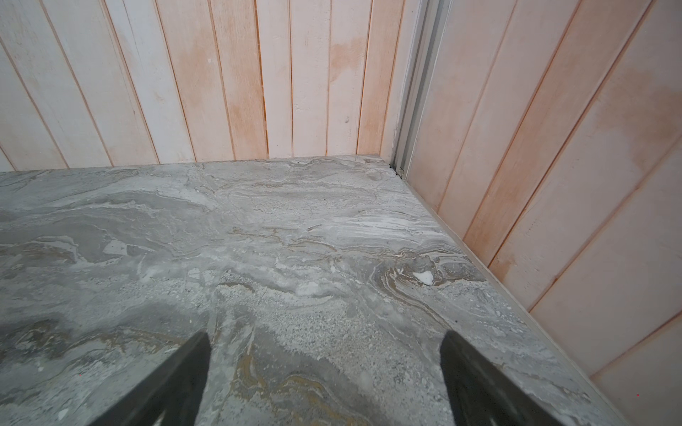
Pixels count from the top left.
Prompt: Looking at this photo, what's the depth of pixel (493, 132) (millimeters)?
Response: 326 mm

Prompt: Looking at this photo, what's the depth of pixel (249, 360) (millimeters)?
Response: 193 mm

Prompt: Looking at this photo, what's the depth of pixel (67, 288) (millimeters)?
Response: 237 mm

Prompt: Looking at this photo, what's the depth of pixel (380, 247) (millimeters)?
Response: 300 mm

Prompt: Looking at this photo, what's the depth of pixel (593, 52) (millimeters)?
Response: 223 mm

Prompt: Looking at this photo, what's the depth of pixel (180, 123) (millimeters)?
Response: 424 mm

